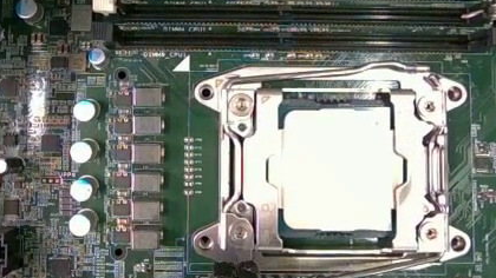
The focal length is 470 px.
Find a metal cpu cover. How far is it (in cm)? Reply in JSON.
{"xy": [333, 152], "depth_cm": 16.7}
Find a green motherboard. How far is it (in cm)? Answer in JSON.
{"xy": [20, 73], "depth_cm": 17.7}
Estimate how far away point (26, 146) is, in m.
0.175
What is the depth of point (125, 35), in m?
0.174
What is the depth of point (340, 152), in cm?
16.7
